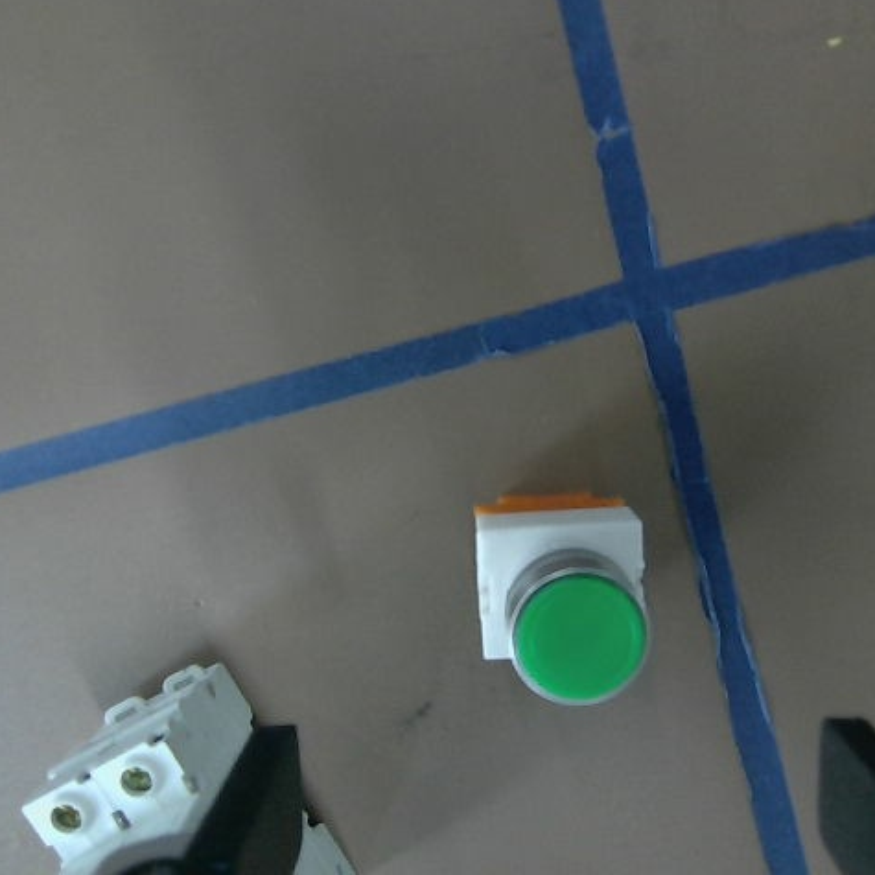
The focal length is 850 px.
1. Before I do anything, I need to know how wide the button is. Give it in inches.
Just about 1.0in.
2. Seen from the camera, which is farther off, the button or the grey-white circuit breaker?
It would be the grey-white circuit breaker.
